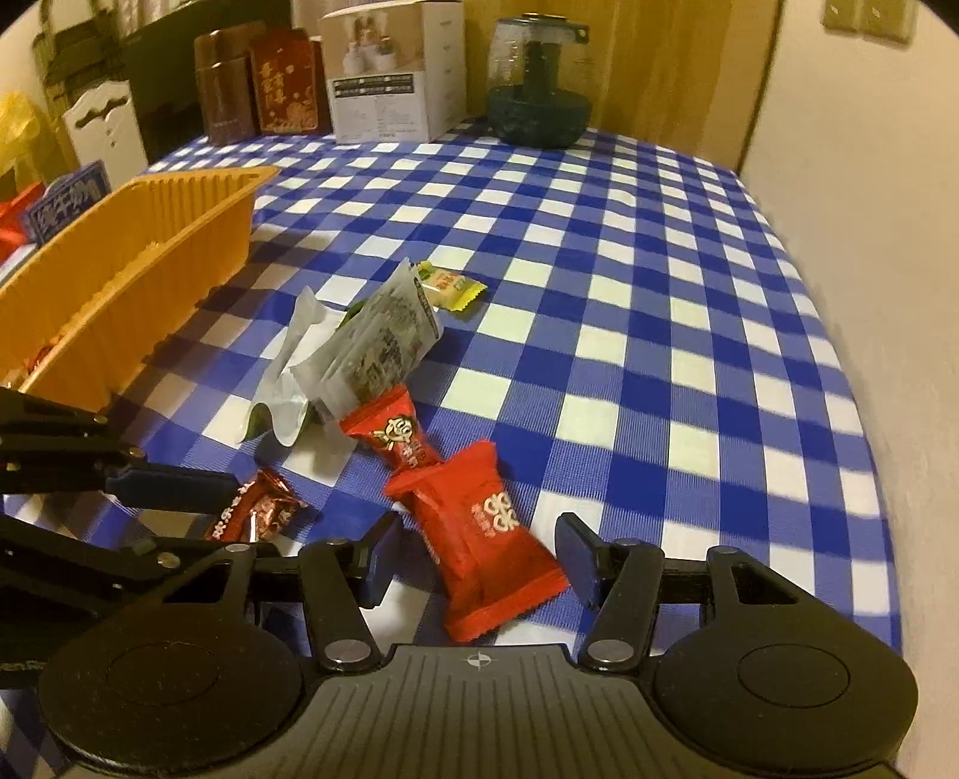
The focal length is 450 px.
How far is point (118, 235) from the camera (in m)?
0.294
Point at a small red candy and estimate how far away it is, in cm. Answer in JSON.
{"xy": [399, 435], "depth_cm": 17.4}
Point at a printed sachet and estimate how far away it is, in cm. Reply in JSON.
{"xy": [384, 348], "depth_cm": 18.7}
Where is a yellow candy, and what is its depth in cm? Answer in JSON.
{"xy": [447, 285], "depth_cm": 25.5}
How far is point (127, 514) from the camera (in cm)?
16.3
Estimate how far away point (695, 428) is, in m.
0.206
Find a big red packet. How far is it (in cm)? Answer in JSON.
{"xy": [486, 540], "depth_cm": 14.7}
